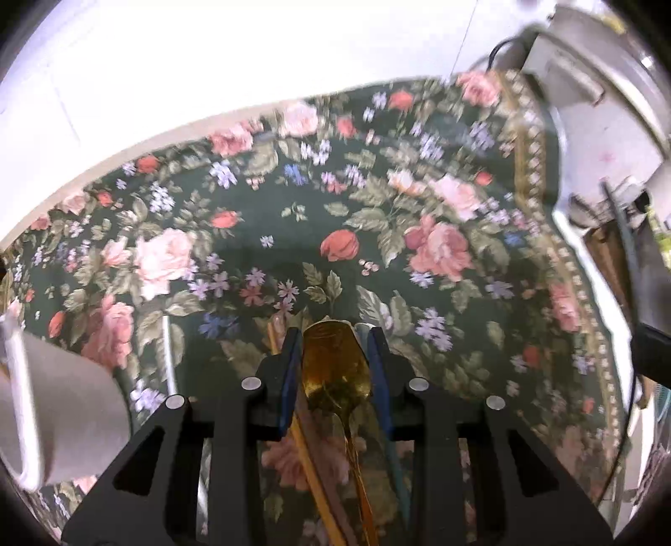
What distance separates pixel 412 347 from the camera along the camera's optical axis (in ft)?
0.487

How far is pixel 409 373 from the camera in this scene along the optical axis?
8.8 centimetres

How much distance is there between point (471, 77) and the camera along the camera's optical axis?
184 millimetres

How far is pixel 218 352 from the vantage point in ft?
0.455

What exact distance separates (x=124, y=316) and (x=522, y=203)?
0.401 metres

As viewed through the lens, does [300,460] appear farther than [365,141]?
No

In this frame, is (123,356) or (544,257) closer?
(123,356)

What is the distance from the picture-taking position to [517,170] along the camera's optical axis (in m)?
0.219

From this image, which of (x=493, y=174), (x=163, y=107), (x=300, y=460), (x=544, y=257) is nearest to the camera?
(x=300, y=460)

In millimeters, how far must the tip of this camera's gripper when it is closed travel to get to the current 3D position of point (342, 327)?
6

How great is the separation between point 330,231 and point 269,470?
0.539ft

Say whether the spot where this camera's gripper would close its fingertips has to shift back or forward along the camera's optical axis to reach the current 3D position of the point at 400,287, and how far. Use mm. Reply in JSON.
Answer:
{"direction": "forward", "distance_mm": 39}

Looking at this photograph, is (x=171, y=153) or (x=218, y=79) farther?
(x=171, y=153)

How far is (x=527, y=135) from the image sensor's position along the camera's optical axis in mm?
189

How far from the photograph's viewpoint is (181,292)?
5.98 inches

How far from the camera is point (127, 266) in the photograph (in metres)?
0.153

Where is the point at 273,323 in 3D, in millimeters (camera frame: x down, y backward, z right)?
(32, -151, -38)

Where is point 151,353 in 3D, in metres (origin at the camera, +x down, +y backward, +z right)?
(0.054, -0.130, -0.120)

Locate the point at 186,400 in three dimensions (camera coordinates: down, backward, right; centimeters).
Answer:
(4.4, -6.8, -5.0)

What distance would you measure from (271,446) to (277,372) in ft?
0.227

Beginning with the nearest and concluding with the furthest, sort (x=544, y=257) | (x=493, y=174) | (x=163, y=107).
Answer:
(x=163, y=107) → (x=544, y=257) → (x=493, y=174)

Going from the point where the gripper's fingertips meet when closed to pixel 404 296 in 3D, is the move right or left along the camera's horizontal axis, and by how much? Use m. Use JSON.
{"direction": "right", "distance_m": 0.046}

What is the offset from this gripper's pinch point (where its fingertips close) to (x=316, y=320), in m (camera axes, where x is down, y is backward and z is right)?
(-0.004, -0.025, -0.012)

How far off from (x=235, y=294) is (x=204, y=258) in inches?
1.50

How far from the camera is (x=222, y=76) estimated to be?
169 mm

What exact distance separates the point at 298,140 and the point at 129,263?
186mm

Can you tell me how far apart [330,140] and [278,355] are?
209 mm
